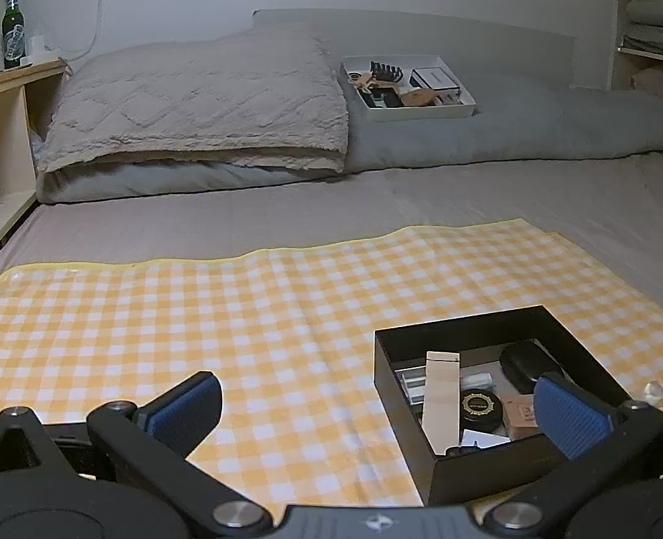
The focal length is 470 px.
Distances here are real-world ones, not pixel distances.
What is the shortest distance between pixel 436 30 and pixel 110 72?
39.17 inches

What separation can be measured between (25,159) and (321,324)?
83.4 centimetres

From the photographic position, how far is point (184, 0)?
114.4 centimetres

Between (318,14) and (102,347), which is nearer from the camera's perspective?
(102,347)

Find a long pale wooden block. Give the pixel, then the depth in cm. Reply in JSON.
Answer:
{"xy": [443, 393], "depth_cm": 41.6}

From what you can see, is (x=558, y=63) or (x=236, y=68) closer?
(x=236, y=68)

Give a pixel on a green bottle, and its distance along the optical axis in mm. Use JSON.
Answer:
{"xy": [13, 28], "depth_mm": 975}

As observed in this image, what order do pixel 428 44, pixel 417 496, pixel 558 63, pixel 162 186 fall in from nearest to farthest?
pixel 417 496 < pixel 162 186 < pixel 428 44 < pixel 558 63

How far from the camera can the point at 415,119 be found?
1.17 metres

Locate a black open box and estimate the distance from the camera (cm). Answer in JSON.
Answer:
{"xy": [481, 330], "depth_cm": 49.0}

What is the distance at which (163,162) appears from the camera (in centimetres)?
98.2

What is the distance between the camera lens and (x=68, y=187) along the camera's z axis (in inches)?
36.38

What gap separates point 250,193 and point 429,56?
73.6 centimetres

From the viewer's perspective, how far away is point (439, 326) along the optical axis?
0.48 m

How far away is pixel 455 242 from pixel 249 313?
14.37 inches

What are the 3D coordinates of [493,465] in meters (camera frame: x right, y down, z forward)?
(0.122, 0.152, 0.328)

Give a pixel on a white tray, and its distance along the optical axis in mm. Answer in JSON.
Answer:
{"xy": [411, 113], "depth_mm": 1155}

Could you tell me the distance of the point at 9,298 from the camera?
583 mm

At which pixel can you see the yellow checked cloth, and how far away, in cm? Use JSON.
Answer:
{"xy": [189, 311], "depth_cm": 61.9}

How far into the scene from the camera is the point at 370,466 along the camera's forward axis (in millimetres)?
392

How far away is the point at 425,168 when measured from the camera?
1.19 metres

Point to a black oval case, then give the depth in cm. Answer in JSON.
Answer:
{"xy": [525, 365], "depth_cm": 45.8}

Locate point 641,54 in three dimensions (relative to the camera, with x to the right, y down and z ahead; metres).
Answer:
(1.175, -0.839, 1.401)
